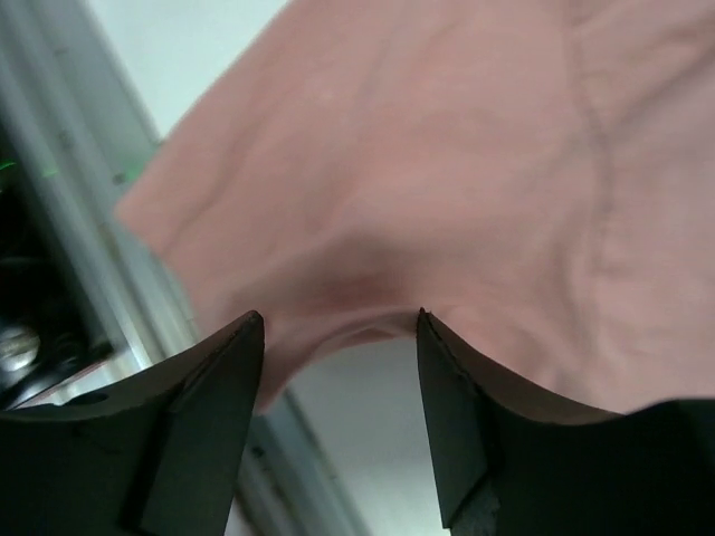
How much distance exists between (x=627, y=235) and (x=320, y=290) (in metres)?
0.112

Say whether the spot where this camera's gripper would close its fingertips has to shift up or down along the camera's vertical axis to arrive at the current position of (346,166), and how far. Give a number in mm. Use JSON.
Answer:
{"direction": "up", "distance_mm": 57}

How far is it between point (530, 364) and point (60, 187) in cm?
20.9

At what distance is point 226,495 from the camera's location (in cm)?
11.0

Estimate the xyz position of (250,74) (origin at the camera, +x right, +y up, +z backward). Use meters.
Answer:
(-0.042, 0.079, -0.171)

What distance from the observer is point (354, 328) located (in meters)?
0.168

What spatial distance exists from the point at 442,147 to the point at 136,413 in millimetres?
132

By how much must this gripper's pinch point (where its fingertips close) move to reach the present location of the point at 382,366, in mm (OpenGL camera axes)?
(16, -19, -21)

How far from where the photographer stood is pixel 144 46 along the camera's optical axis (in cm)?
18.1

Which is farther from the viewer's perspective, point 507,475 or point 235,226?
point 235,226

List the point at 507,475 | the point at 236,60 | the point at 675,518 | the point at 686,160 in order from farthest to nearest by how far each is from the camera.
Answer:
1. the point at 236,60
2. the point at 686,160
3. the point at 507,475
4. the point at 675,518

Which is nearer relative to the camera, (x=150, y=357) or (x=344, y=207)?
(x=344, y=207)

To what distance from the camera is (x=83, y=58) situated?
187 millimetres

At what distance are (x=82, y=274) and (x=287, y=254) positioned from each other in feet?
0.319

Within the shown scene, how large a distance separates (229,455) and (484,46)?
0.157m

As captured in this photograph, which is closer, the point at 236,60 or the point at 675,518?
the point at 675,518

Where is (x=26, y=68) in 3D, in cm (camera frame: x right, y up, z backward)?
(-14.7, 9.1, -19.2)

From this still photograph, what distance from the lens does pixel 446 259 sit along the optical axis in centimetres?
16.2

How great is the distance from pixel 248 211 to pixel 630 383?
6.05 inches

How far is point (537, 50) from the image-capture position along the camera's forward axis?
0.501 feet

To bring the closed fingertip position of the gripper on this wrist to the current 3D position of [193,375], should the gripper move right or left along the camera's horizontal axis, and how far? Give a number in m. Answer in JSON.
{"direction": "left", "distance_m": 0.028}

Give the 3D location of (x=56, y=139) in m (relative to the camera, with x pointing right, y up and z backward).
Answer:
(-0.133, 0.060, -0.191)

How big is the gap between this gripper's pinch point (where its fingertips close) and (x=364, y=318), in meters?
0.020

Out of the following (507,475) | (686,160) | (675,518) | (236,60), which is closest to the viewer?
(675,518)

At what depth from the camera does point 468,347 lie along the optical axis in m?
0.110

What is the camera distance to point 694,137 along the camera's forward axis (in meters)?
0.146

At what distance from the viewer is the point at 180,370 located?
9.2 centimetres
